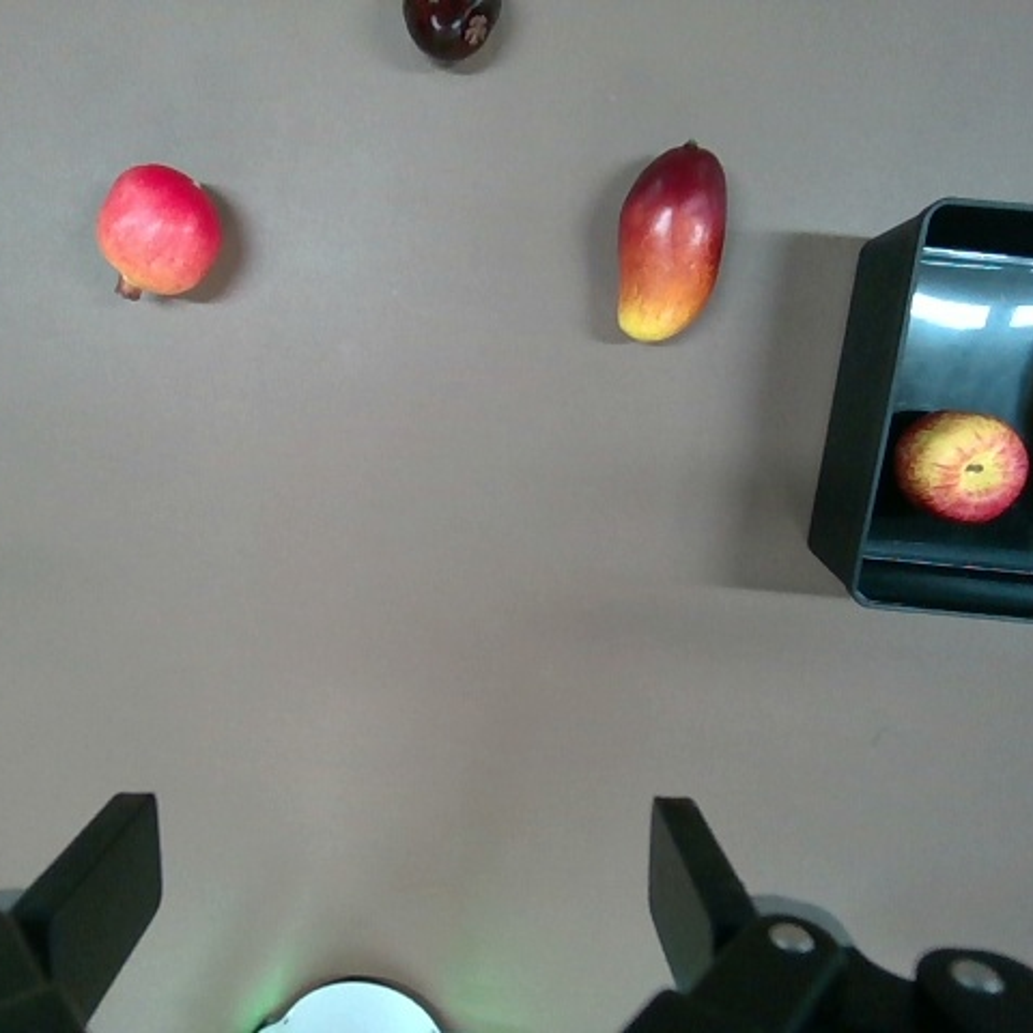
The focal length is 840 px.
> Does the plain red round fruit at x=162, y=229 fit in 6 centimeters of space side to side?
no
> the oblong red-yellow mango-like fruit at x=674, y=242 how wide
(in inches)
2.6 inches
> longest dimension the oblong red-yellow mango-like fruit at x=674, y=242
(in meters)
0.115 meters
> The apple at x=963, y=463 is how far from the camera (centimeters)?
52.7 centimeters
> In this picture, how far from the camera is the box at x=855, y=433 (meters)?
0.537 meters
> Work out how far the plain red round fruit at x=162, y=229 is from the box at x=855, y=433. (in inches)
18.1 inches
